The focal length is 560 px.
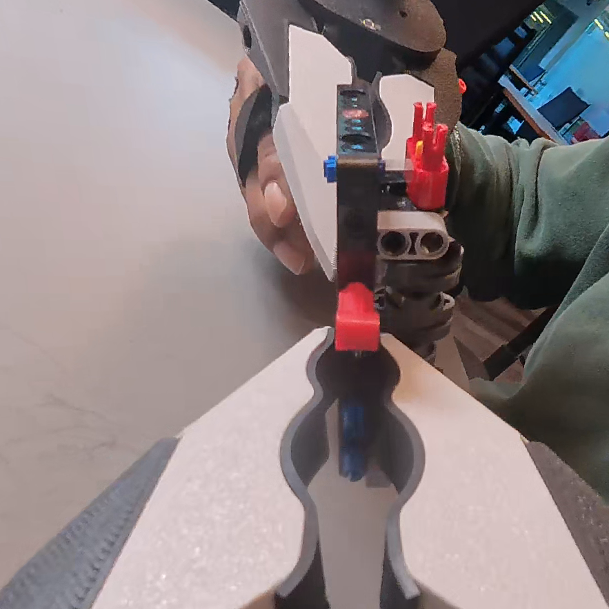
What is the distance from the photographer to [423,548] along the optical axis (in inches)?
2.77

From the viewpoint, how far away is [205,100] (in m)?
0.445

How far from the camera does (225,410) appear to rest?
0.103m

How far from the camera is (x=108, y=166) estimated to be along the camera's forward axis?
30.7cm

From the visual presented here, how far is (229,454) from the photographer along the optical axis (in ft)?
0.298

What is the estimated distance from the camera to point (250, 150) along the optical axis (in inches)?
9.71

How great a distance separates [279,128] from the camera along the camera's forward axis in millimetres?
210
